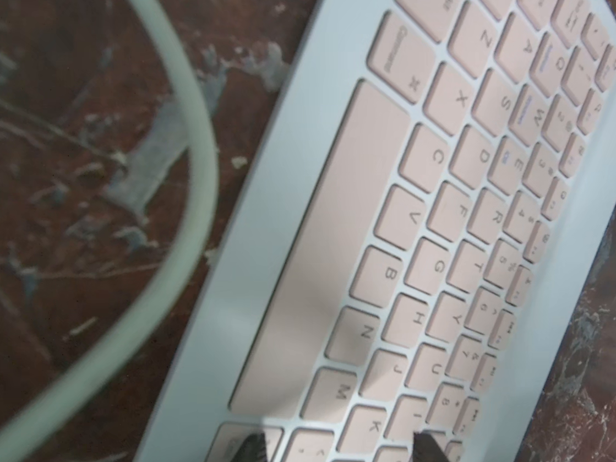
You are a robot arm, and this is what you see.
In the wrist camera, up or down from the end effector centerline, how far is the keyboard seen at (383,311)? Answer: 0.9 inches up
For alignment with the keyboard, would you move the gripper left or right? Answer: Right
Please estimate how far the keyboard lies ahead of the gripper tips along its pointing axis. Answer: Approximately 1.0 inches
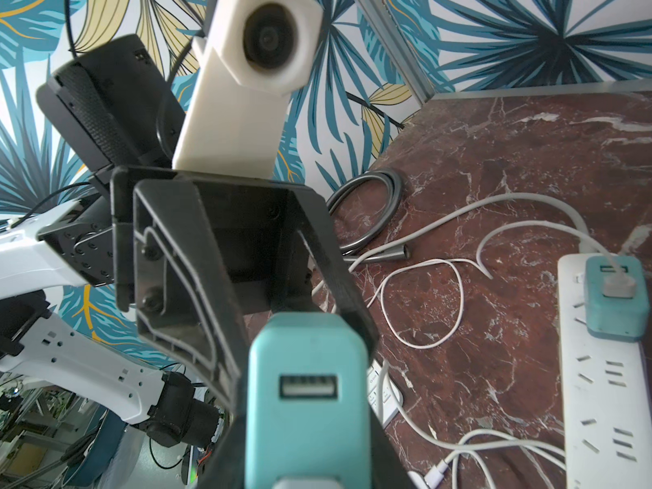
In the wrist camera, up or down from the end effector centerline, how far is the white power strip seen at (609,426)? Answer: 3.7 inches down
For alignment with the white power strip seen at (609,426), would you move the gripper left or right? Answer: Right
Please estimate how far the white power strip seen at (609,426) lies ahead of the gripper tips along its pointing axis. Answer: Approximately 1.9 inches
